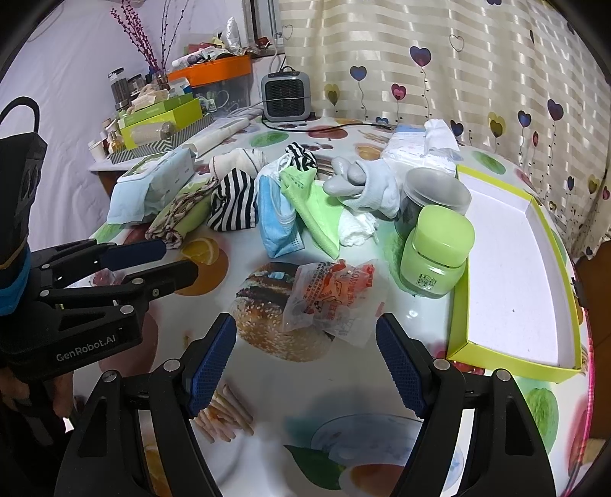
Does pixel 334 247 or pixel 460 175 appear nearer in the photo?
pixel 334 247

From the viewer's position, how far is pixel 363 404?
12.9 cm

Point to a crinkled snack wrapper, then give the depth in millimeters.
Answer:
(330, 296), 163 millimeters

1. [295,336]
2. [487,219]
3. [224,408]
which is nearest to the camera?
[224,408]

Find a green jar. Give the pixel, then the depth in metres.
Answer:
(435, 256), 0.145 metres

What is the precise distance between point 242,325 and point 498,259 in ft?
0.884

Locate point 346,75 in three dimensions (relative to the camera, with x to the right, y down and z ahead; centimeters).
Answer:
(11.9, -50.4, 50.3)

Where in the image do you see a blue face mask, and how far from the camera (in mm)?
(276, 221), 196 mm

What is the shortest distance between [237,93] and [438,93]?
659mm

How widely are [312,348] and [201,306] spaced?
0.333ft

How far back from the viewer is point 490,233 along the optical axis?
0.221 meters

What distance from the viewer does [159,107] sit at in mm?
471

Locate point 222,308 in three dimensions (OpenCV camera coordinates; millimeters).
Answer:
(-69, 43, 186)

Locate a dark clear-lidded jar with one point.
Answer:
(431, 199)

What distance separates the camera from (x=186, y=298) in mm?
193

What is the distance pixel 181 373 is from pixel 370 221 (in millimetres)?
197

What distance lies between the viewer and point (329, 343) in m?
0.161

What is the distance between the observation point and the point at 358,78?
19.59 inches

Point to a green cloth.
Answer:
(316,208)

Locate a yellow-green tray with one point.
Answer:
(508, 267)

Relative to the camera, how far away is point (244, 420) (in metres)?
0.124

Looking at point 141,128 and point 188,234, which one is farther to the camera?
point 141,128

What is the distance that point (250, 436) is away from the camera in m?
0.117
